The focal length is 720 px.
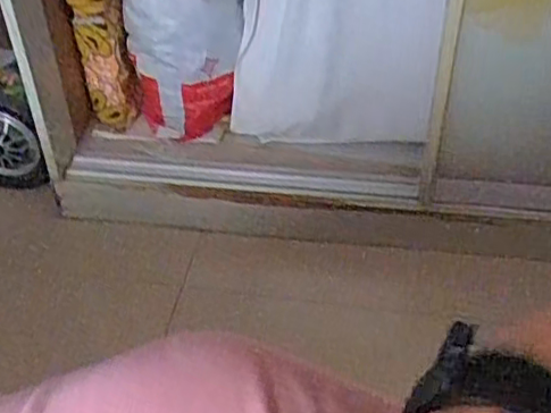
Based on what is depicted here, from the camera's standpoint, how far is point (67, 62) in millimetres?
1505

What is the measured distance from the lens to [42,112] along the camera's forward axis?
143.1 centimetres

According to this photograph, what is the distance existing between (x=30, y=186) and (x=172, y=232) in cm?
37.8

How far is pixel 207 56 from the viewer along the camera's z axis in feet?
4.994

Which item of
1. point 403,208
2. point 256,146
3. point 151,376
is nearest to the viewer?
point 151,376

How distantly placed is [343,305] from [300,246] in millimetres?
145

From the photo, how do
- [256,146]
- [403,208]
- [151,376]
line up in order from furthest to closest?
[256,146], [403,208], [151,376]

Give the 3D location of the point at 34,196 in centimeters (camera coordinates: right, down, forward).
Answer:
(-54.3, -2.2, 160.5)

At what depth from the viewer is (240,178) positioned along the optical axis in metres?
1.482

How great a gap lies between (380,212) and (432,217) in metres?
0.098

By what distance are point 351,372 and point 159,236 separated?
0.492 meters

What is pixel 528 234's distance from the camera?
1370 millimetres

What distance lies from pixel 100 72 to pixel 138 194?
292mm

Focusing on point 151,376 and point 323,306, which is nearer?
point 151,376

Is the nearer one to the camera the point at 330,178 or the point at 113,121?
the point at 330,178

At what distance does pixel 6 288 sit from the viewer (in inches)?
67.84

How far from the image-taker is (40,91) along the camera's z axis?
1.413 metres

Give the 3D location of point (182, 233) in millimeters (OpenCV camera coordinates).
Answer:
(-193, 55, 1485)

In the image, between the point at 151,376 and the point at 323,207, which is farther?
the point at 323,207

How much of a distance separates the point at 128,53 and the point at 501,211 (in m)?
0.829

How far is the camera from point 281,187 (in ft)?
4.757

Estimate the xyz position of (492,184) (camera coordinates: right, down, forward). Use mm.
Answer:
(395, -40, 1329)

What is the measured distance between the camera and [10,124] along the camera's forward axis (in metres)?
1.526
